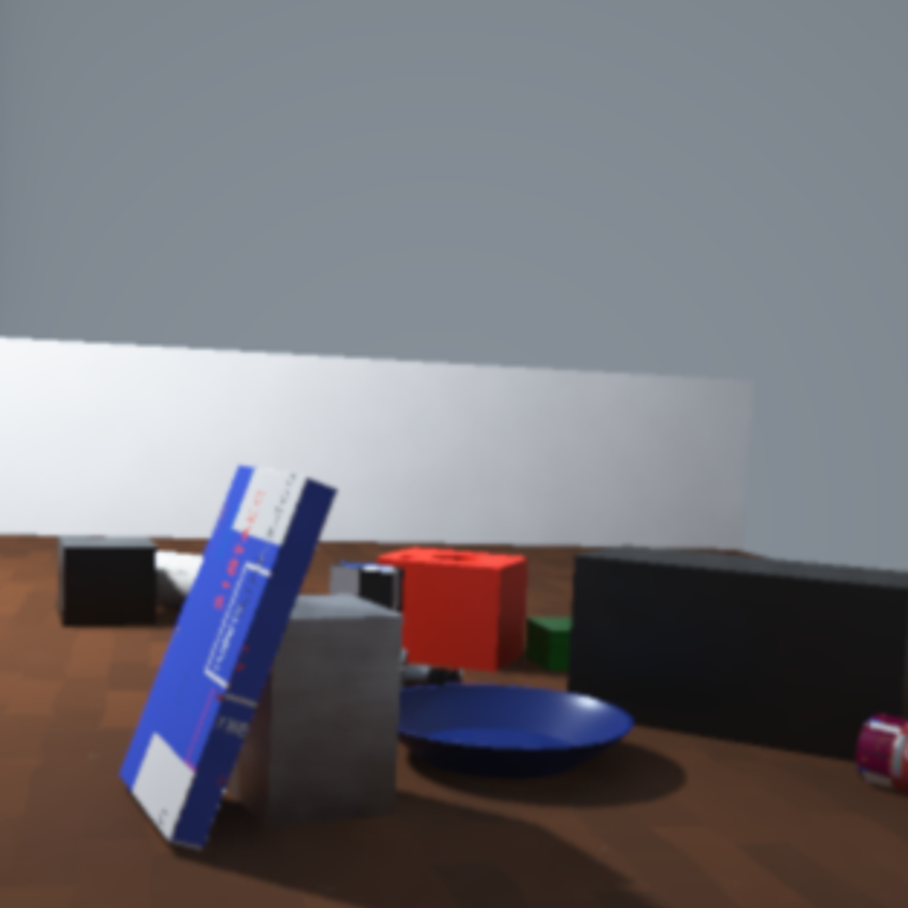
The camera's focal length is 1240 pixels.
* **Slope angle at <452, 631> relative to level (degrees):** 90
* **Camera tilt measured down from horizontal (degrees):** 2
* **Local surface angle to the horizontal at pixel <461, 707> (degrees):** 40
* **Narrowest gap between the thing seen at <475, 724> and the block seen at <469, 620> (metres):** 0.14
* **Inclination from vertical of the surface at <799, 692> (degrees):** 0
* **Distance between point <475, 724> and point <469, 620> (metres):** 0.17
